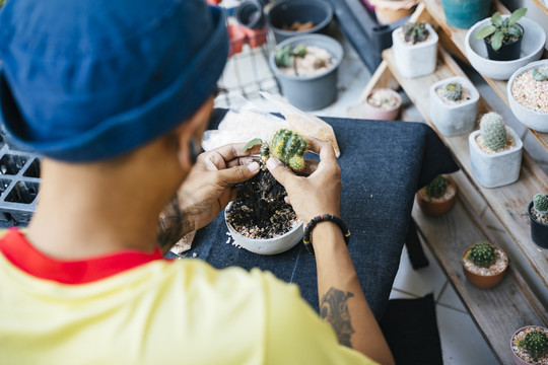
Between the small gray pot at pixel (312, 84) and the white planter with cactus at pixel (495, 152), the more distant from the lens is the small gray pot.
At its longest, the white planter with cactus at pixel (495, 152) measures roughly 0.5 ft.
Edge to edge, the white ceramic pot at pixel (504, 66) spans 0.5 ft.
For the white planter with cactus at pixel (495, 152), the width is 0.3 ft.
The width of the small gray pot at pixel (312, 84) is 0.6 ft.
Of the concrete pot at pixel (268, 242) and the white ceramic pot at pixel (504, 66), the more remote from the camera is the white ceramic pot.
